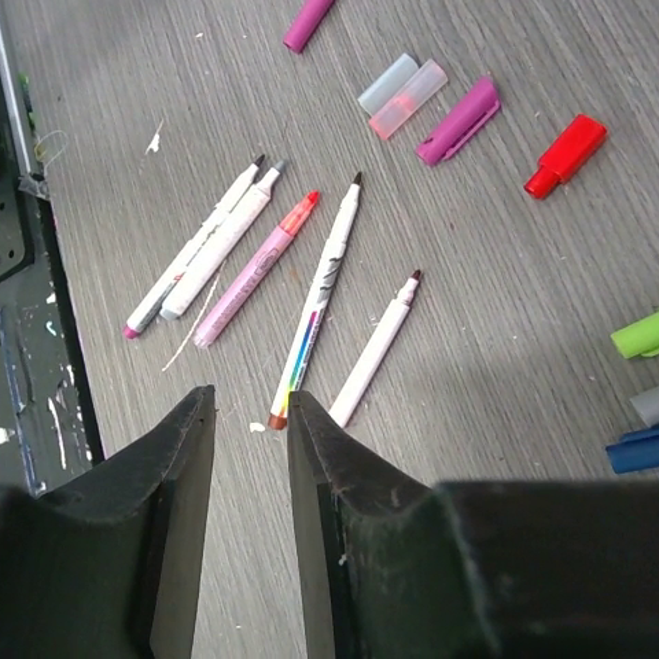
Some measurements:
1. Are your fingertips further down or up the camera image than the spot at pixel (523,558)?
up
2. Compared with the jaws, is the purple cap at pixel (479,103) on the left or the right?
right
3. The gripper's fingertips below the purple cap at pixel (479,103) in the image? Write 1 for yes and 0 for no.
1
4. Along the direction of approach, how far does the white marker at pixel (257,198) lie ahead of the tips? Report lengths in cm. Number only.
16.0
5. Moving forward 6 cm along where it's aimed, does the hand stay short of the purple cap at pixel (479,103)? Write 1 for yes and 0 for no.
1
